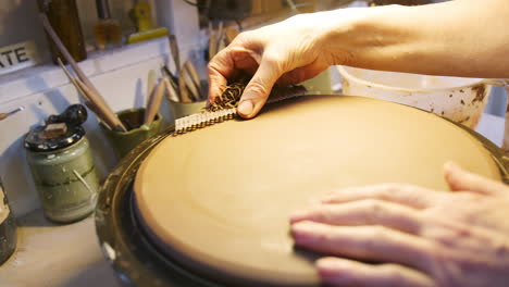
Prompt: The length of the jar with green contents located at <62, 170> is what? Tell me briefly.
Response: Maybe 6.1 inches.

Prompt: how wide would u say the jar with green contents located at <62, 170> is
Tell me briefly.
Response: 3.6 inches wide.

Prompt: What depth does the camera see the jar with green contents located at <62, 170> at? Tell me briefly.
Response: Roughly 37.2 inches.

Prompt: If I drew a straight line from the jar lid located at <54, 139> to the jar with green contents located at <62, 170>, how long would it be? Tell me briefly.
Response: Around 1.8 inches, point to point.

